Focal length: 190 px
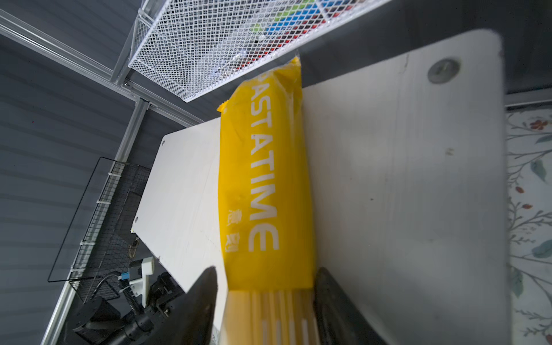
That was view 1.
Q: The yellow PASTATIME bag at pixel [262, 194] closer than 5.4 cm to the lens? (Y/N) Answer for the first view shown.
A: N.
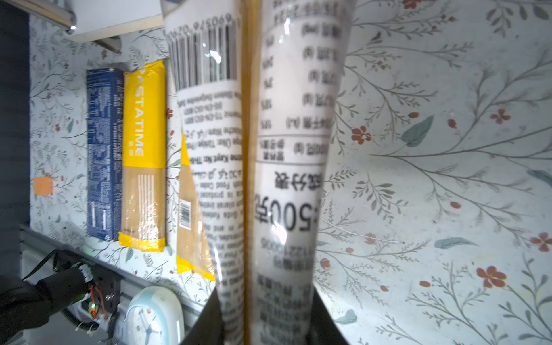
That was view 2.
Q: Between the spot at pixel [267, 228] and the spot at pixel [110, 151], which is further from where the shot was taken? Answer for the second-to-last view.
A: The spot at pixel [110, 151].
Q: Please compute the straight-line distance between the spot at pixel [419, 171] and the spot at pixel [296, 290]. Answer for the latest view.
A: 20 cm.
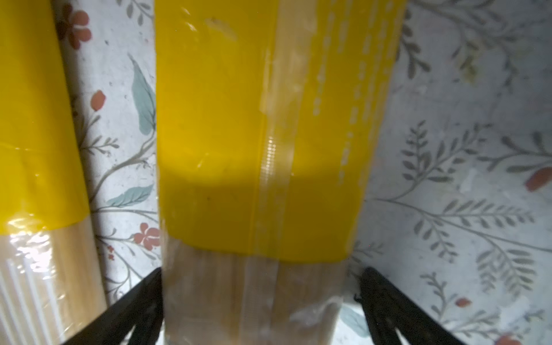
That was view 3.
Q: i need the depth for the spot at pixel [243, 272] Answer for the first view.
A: 9 cm.
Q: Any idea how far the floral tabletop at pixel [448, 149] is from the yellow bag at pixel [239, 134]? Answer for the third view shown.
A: 9 cm.
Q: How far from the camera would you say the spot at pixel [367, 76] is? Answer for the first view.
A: 13 cm.
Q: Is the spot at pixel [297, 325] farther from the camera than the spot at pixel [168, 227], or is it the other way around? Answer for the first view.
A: The spot at pixel [168, 227].
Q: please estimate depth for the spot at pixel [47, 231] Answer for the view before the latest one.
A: 46 cm.
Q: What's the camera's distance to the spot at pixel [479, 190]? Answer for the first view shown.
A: 8 cm.
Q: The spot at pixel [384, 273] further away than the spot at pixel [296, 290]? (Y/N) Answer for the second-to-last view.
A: Y.
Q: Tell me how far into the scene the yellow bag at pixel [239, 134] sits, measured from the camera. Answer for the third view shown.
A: 6 cm.
